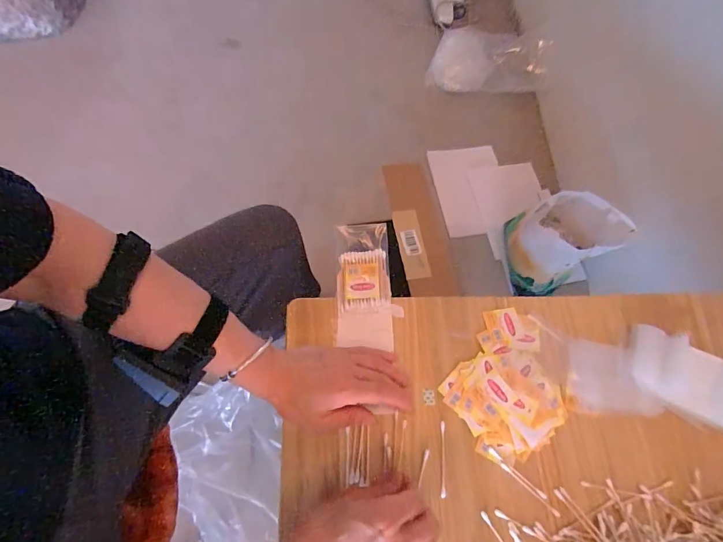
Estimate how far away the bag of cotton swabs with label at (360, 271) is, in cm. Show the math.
Opposite edges: (358, 224), (364, 308)
Actual size ≈ 10.7 cm
Size in pixels = √((364 − 358)² + (308 − 224)²) = 84 px
Focal length ≈ 380 px
Distance from the camera = focal length × actual size / size in pixels = 380 × 10.7 / 84 = 48.4 cm
